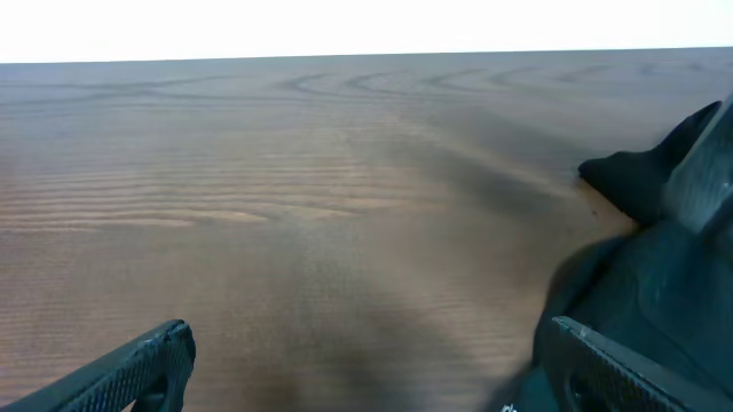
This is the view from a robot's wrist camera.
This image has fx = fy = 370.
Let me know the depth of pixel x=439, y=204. ~335 mm.
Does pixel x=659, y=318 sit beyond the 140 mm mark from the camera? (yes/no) Yes.
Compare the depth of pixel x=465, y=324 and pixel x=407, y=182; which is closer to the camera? Pixel x=465, y=324.
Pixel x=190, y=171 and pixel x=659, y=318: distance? ~403 mm.
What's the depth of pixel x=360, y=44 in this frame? ~576 mm.
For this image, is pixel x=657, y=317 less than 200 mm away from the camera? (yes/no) No.
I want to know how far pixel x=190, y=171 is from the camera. ~361 mm.
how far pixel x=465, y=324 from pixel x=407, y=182 ~151 mm.
